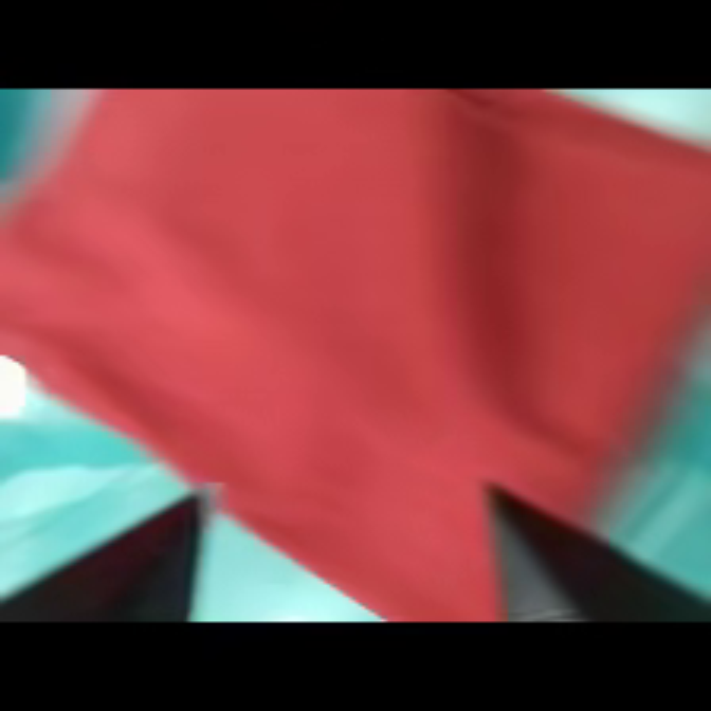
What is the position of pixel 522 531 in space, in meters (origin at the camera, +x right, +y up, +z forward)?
(0.042, -0.027, 0.144)

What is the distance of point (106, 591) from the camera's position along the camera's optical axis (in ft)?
0.360

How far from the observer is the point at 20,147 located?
0.364 meters

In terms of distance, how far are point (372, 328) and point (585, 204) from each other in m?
0.081

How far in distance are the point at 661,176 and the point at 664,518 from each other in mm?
97

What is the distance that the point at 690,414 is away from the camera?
0.205 meters

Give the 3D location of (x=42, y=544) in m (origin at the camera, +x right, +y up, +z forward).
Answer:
(-0.145, -0.082, 0.398)

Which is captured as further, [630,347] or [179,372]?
[179,372]

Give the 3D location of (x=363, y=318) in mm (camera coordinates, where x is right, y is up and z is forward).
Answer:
(20, 28, 264)

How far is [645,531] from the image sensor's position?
8.48 inches

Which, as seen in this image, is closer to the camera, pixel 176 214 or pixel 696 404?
pixel 696 404

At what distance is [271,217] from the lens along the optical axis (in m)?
0.280

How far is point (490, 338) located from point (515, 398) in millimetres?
21

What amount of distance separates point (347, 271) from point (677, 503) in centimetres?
13.1

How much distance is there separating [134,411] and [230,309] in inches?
3.08

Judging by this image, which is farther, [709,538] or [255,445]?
[255,445]

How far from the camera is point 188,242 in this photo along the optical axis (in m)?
0.306

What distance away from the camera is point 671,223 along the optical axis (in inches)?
8.00

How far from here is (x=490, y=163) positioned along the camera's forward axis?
0.231 meters

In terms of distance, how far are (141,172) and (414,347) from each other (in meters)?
0.150

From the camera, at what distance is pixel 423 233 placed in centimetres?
24.4
